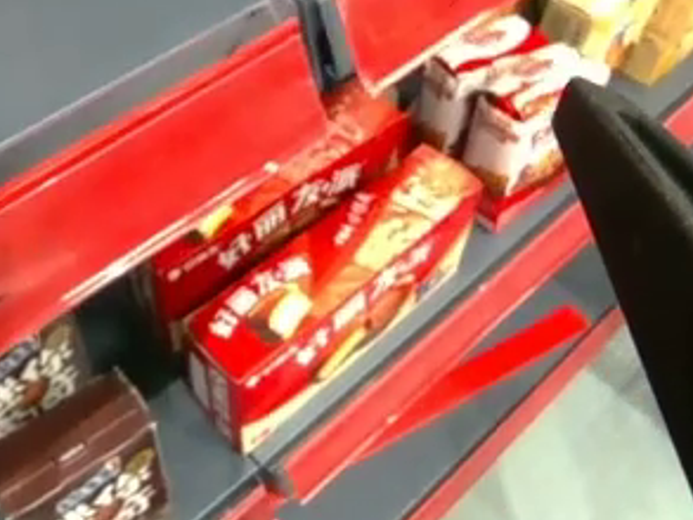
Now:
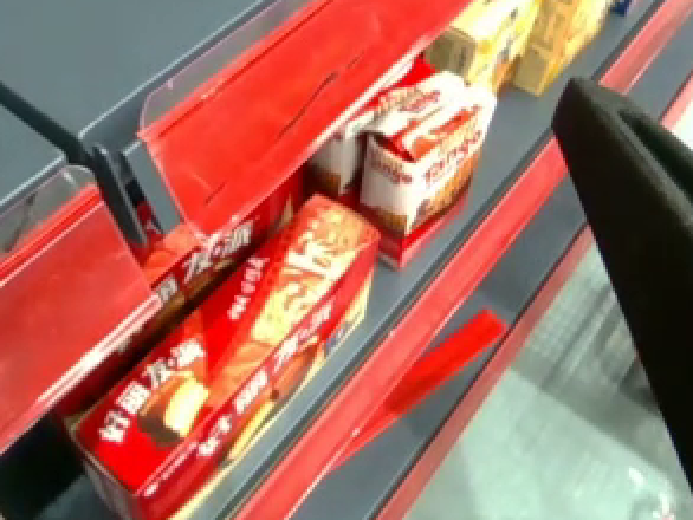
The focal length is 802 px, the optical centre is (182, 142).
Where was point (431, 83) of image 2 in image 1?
[545, 53]
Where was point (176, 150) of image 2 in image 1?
[358, 6]
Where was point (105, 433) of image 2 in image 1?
[214, 327]
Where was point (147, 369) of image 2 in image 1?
[256, 278]
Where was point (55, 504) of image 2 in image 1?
[156, 398]
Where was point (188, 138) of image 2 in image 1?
out of view
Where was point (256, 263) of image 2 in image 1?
[363, 198]
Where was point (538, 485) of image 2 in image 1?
[606, 483]
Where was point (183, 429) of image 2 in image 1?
[286, 332]
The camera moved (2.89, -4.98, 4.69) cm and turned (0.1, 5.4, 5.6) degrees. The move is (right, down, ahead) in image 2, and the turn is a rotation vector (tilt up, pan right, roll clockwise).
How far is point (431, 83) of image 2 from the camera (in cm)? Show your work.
Same point in image 1: (545, 53)
Lens distortion: small
Corrected for the turn = (545, 53) rotated by (-0.1, -5.4, -5.6) degrees = (448, 27)
Parallax in y = 27 − 83 = -56 px
Pixels from centre = 27 − 142 = -115 px
Depth = (focal length × move down − pixels from centre × move ahead) / parallax = (802 × (-4.98) − (-115) × 4.69) / (-56) = (-3993.96 − (-539.35)) / (-56) = -3454.61 / (-56) = 61.7 cm
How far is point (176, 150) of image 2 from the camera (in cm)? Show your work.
Same point in image 1: (358, 6)
Lens distortion: small
Corrected for the turn = (358, 6) rotated by (-0.1, -5.4, -5.6) degrees = (267, -3)
Parallax in y = -3 − 150 = -153 px
Pixels from centre = -3 − 142 = -145 px
Depth = (focal length × move down − pixels from centre × move ahead) / parallax = (802 × (-4.98) − (-145) × 4.69) / (-153) = (-3993.96 − (-680.05)) / (-153) = -3313.91 / (-153) = 21.7 cm
